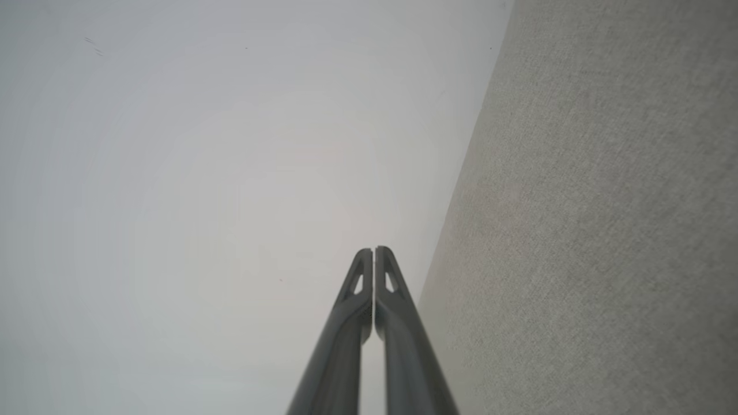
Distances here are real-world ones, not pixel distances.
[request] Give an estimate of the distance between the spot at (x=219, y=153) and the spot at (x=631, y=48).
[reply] Approx. 55.5 centimeters
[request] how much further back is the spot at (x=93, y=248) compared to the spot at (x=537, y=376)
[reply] Approx. 36.6 centimeters
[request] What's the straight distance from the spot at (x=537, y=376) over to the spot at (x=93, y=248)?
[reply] Approx. 77.7 centimeters
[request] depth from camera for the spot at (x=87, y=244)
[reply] Approx. 55.9 centimeters
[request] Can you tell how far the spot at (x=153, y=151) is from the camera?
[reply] Approx. 50.2 centimeters
